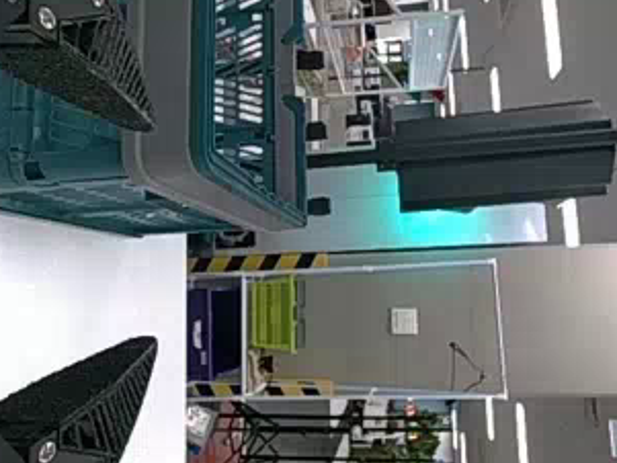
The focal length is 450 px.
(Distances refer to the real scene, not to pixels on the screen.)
pixel column 400, row 238 to pixel column 201, row 408 straight line ... 1.33 m
lime-green crate visible ... Yes
foreground pick, pixel column 136, row 291 vs pixel column 259, row 257 ... Pixel column 136, row 291
the purple bin distance to camera ... 2.01 m
the dark teal crate @ column 50, row 173 depth (from camera) ... 0.32 m
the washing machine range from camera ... No washing machine in this image
